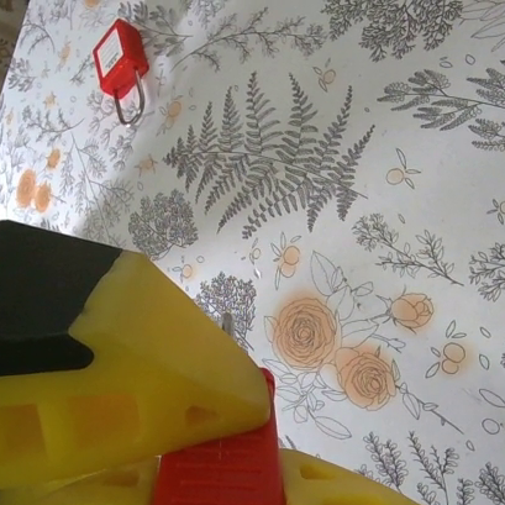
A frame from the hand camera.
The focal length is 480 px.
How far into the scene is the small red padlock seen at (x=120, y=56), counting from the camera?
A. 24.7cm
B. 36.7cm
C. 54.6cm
B. 36.7cm

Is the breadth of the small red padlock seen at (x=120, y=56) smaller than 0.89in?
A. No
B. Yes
A. No

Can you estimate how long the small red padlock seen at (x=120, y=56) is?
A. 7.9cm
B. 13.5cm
A. 7.9cm

